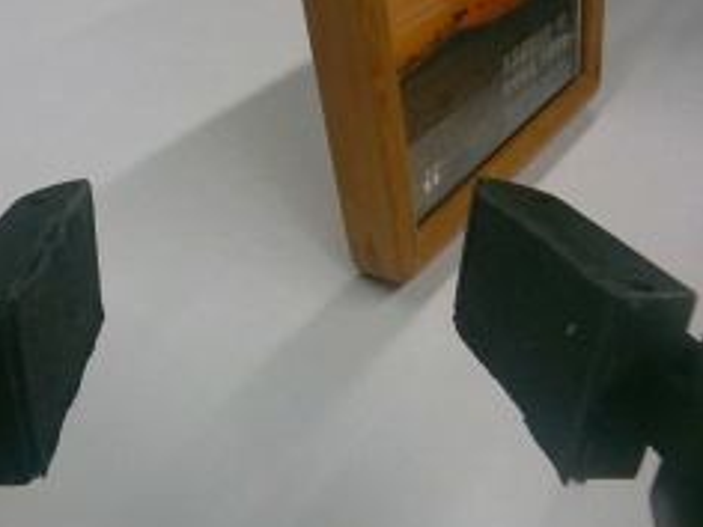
Tell me how far into the scene the point at (260, 153) sits, measured from the camera.

0.258m

From the camera's point of view, how much farther is the point at (627, 150) than the point at (460, 424)?

0.116m

Estimate depth: the point at (516, 251).

0.096m

Has the point at (397, 236) got more than 0.11m of space between it and the camera? True or false?

true

Need depth of the point at (46, 349) from the camera.

0.077m

Estimate how far the point at (72, 221) lies from the point at (397, 236) in the physical scene.

0.132m

